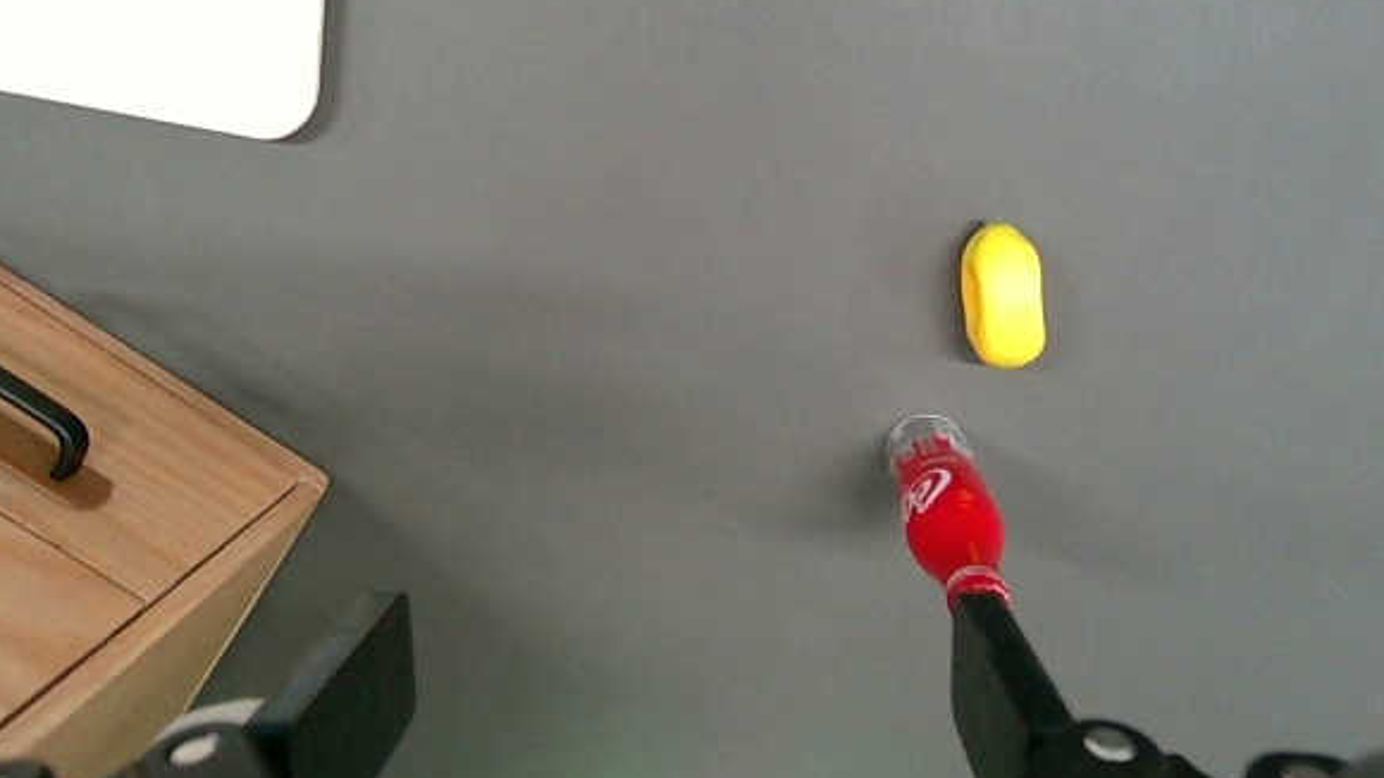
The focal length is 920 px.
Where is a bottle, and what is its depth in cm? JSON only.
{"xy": [953, 526], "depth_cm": 46.6}
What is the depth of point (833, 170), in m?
0.552
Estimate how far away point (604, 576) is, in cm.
62.4
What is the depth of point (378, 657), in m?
0.129
